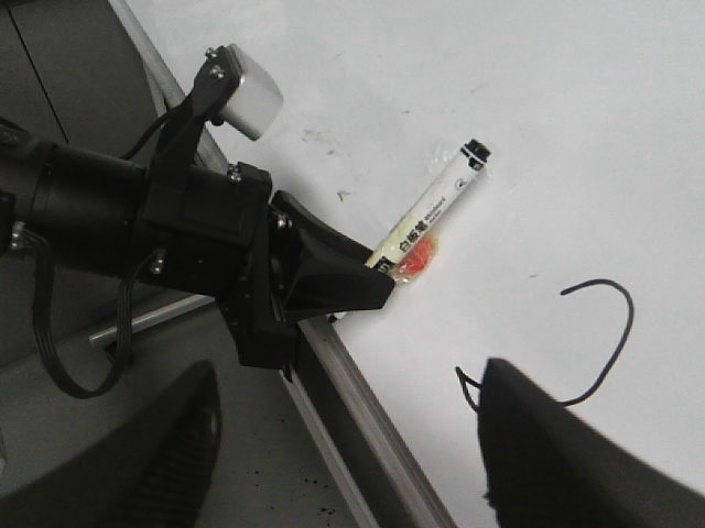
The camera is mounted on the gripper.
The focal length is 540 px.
Prompt: What's the straight distance from the surface at <285, 260> over to the surface at <452, 491>?
Response: 147 mm

Prompt: Estimate the camera's range to the surface at <239, 442>.
Response: 1228 mm

Prompt: How far away from the viewer does the surface at <285, 260> sit?
Response: 275 mm

Prompt: What distance is there between the surface at <143, 359> and the surface at <163, 365>?
Response: 61 mm

Prompt: Which one is more distant from the lens: the surface at <452, 491> or the surface at <502, 374>?
Response: The surface at <452, 491>

Prompt: So how far is the surface at <502, 374> from the surface at <76, 480>?
Response: 73 mm

Prompt: Of the surface at <76, 480> and the surface at <163, 365>, which sits deeper in the scene?
Response: The surface at <163, 365>

